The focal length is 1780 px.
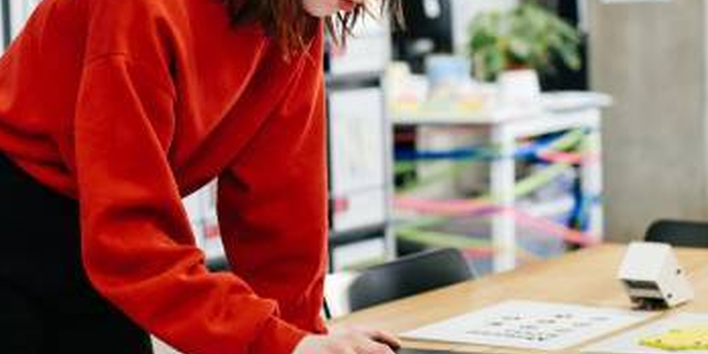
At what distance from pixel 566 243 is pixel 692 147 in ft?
2.14

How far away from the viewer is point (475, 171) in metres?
6.84

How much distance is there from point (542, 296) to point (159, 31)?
41.5 inches

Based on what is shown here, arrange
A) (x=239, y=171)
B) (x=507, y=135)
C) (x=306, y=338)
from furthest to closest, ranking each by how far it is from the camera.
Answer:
(x=507, y=135)
(x=239, y=171)
(x=306, y=338)

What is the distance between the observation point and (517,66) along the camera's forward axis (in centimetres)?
897

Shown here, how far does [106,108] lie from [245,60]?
0.23 meters

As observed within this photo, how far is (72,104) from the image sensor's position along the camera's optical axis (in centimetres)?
212

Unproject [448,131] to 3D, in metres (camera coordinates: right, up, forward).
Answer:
(0.36, 0.17, 6.77)

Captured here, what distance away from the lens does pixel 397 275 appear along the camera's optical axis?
3.05 metres

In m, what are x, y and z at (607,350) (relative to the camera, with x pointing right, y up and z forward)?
(0.33, -0.23, 2.36)

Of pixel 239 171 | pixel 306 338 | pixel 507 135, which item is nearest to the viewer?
pixel 306 338

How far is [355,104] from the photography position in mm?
4424

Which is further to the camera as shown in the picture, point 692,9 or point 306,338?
point 692,9

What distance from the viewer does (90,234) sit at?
1.98 meters

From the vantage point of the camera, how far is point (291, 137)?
231 centimetres

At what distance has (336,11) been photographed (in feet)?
6.99

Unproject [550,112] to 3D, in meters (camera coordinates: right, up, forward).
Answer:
(0.77, 0.25, 7.06)

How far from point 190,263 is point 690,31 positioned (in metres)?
5.29

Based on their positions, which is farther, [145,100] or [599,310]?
[599,310]

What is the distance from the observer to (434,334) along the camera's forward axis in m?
2.50

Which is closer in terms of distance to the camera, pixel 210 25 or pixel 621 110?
pixel 210 25

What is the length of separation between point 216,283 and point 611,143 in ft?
18.1

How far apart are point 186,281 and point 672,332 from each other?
801mm
